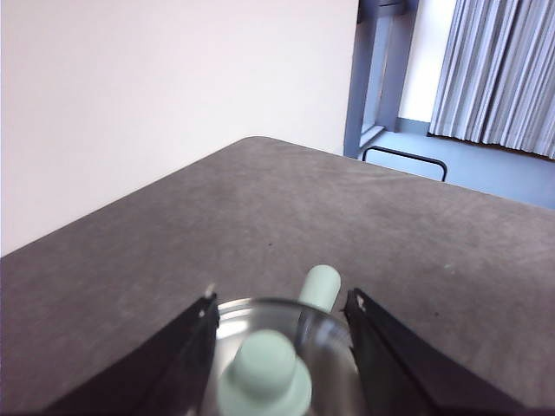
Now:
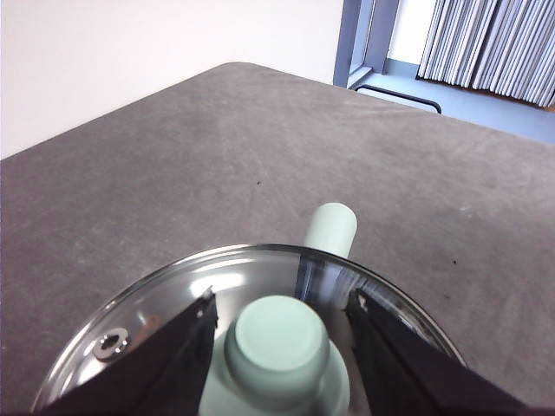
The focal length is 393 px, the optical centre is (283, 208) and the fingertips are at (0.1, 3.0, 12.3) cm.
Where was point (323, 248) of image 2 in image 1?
[312, 303]
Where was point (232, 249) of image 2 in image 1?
[242, 302]
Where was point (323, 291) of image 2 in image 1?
[317, 337]
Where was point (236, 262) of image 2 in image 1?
[244, 312]
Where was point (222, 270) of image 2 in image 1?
[237, 318]
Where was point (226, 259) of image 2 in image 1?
[240, 310]
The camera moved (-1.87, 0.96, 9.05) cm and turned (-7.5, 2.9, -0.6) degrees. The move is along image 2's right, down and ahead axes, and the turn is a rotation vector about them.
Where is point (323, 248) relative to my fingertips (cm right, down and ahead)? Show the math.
Match in image 1: (312, 303)
Lens distortion: small
Without the rotation = (312, 303) rotated by (7.5, -2.9, 0.6) degrees = (291, 250)
Parallax in x = 291 − 323 = -32 px
Pixels from centre = 291 − 283 = 8 px
Depth = (focal length × move right − pixels from centre × move ahead) / parallax = (393 × (-1.87) − 8 × 9.05) / (-32) = (-734.91 − 72.4) / (-32) = -807.31 / (-32) = 25.2 cm
Right of the camera = (x − centre x) × depth / focal length = (323 − 283) × 25.2 / 393 = 2.6 cm
Down from the camera = (y − centre y) × depth / focal length = (248 − 208) × 25.2 / 393 = 2.6 cm
From the fingertips = (right, down, depth) − fingertips = (2.6, 2.6, 25.2) − (0.1, 3.0, 12.3) = (2.5, -0.4, 12.9) cm
Is that point where the fingertips would close? no
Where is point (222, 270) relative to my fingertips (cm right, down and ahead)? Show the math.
Match in image 1: (237, 318)
Lens distortion: small
Without the rotation = (237, 318) rotated by (7.5, -2.9, 0.6) degrees = (217, 264)
Parallax in y = 264 − 270 = -6 px, too small to triangulate
Depth by eye ≈ 19.2 cm
Right of the camera = (x − centre x) × depth / focal length = (222 − 283) × 19.2 / 393 = -3.0 cm
Down from the camera = (y − centre y) × depth / focal length = (270 − 208) × 19.2 / 393 = 3.0 cm
From the fingertips = (right, down, depth) − fingertips = (-3.0, 3.0, 19.2) − (0.1, 3.0, 12.3) = (-3.1, 0.0, 6.9) cm
Is that point where the fingertips would close? no
